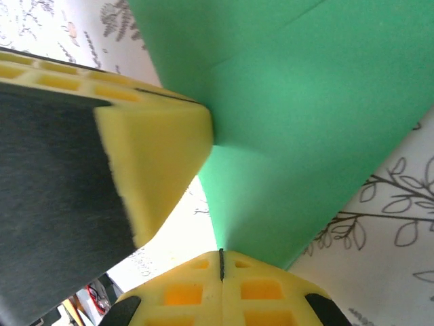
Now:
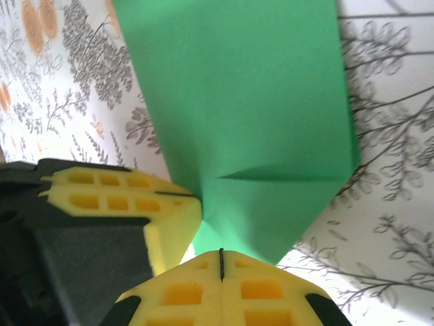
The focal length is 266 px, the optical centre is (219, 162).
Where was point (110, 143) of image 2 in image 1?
[85, 50]
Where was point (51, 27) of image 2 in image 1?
out of view
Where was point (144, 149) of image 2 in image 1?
[127, 46]
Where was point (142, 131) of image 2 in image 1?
[122, 16]
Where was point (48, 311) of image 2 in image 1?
out of view
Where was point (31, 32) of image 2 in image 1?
out of view
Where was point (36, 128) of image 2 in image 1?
hidden
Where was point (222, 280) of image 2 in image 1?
on the gripper
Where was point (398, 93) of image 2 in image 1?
out of view
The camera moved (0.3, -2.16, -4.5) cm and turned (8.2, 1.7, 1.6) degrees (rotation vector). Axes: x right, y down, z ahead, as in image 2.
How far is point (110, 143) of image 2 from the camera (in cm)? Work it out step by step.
Match in image 1: (85, 50)
Lens distortion: small
Corrected for the turn = (85, 50) rotated by (-8.2, -1.7, -1.6) degrees = (79, 95)
Disparity in y = 95 - 143 = -48 px
Pixels from centre = 95 - 162 = -67 px
Depth = (focal length * move down - pixels from centre * move ahead) / disparity = (266 * (-2.16) - (-67) * (-4.5)) / (-48) = (-574.56 - 301.5) / (-48) = -876.06 / (-48) = 18.3 cm
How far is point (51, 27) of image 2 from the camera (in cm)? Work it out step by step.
Match in image 1: out of view, so can't triangulate
Depth ≈ 19.0 cm
